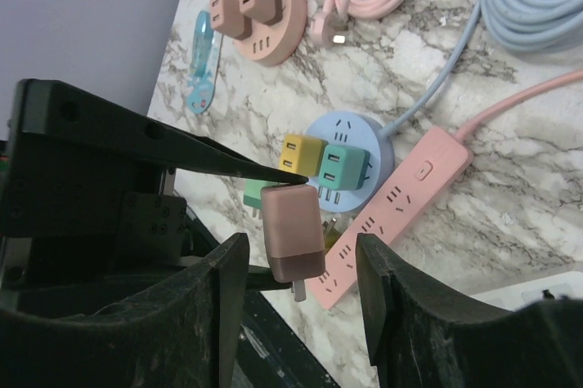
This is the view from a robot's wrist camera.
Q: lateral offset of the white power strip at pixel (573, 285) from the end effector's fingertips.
It's 19.1 cm right.
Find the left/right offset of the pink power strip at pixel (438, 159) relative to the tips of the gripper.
Estimate: 11.3 cm right.
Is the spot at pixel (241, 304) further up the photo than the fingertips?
No.
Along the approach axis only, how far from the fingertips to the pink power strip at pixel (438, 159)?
14.1 cm more.
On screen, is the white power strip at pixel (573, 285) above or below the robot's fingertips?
The white power strip at pixel (573, 285) appears below the robot's fingertips in the frame.
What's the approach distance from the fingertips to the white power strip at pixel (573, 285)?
Approximately 2.8 cm.
